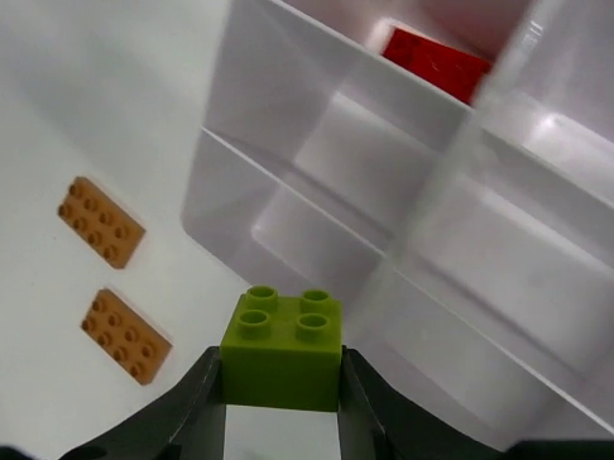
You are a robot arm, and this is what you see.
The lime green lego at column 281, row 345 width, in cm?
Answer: I'd estimate 3.2 cm.
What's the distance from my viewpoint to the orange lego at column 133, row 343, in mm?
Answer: About 320 mm.
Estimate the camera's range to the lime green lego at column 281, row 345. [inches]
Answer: Roughly 5.2 in from the viewpoint.
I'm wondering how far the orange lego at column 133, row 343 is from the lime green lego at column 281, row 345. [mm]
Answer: It's about 213 mm.
